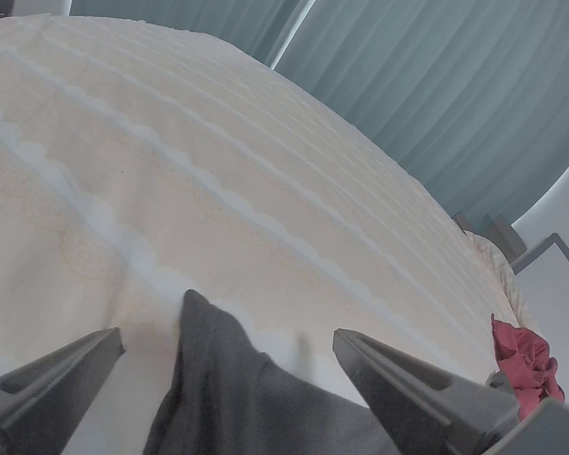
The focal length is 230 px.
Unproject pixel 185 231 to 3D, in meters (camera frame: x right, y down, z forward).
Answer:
(-0.053, 0.002, 0.120)

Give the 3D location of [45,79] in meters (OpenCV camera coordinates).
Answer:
(-0.201, -0.135, 0.114)

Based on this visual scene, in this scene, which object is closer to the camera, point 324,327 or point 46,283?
point 46,283

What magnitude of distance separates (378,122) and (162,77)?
1.208 meters

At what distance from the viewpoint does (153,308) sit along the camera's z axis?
8.5cm

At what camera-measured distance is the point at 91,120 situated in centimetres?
12.2

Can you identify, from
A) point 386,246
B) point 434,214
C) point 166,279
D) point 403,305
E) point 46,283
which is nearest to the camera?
point 46,283

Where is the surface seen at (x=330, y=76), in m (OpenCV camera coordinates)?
(0.267, -0.755, 1.089)

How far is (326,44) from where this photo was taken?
3.267 ft

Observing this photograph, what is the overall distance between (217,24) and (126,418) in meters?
1.509

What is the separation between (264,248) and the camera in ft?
0.495

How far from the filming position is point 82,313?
64 mm

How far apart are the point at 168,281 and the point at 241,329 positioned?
0.133 ft

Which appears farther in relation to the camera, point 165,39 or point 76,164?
point 165,39

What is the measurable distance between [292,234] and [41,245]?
156 mm

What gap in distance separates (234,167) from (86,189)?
0.119 meters

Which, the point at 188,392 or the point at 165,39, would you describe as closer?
the point at 188,392

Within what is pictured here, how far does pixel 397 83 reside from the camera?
105.5 cm

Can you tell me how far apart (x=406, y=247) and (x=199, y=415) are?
1.090 ft

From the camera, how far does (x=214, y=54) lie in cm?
51.6

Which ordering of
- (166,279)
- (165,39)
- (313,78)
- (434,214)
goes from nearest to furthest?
(166,279)
(165,39)
(434,214)
(313,78)

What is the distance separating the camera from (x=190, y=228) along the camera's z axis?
4.87 inches

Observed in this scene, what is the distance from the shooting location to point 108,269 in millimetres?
81
